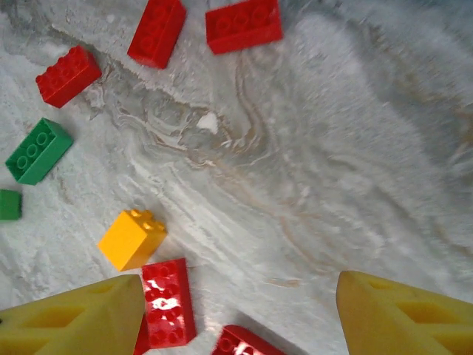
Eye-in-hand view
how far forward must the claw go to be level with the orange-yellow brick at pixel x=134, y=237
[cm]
The orange-yellow brick at pixel x=134, y=237 is 11.7 cm ahead.

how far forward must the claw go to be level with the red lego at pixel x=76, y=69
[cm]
The red lego at pixel x=76, y=69 is 24.3 cm ahead.

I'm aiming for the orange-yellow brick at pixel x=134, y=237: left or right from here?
Hmm, left.

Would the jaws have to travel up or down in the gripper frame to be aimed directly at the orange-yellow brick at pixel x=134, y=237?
You'd move down.

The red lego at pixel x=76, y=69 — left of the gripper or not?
Yes

